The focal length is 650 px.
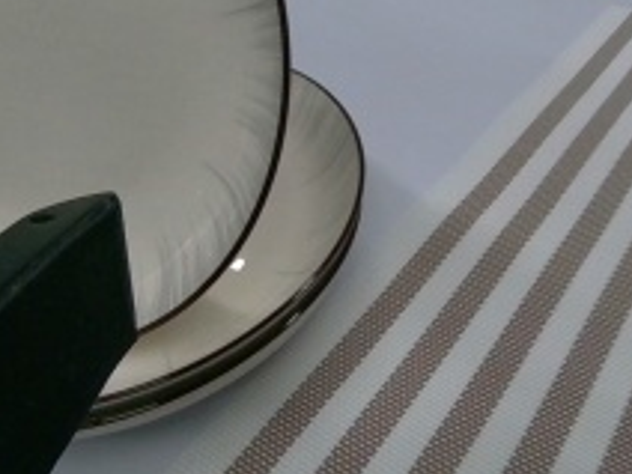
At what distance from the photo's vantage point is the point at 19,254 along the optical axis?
7.7 cm

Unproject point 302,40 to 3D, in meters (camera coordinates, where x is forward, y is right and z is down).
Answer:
(0.382, -0.008, -0.117)

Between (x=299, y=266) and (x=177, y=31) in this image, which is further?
(x=299, y=266)

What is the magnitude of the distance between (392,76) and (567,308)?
173mm

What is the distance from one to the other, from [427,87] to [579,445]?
20.2 cm

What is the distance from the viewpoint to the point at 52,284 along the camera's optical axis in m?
0.077

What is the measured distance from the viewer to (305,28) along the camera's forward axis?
39.2cm

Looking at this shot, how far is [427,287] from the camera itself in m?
0.240

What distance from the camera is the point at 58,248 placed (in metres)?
0.079

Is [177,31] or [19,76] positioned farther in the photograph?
[19,76]

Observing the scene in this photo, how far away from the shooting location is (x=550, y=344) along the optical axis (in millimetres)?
215

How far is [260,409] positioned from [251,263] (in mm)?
54

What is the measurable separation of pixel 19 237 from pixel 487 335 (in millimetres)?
171

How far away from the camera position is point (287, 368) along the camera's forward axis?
0.728 feet

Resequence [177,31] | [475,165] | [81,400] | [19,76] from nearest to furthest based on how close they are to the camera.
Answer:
1. [81,400]
2. [177,31]
3. [19,76]
4. [475,165]

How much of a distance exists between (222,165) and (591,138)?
188 mm

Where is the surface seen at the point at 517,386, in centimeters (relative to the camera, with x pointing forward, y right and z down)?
(20.6, 6.5, 4.8)

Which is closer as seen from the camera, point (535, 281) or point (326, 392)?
point (326, 392)

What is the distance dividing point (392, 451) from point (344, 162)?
10.2 cm

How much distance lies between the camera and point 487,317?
0.743 ft

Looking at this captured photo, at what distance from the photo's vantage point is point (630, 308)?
22.2 cm

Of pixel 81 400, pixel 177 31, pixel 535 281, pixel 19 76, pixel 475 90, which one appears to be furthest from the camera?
pixel 475 90

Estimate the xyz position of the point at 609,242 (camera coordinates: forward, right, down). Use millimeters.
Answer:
(244, 115, 3)
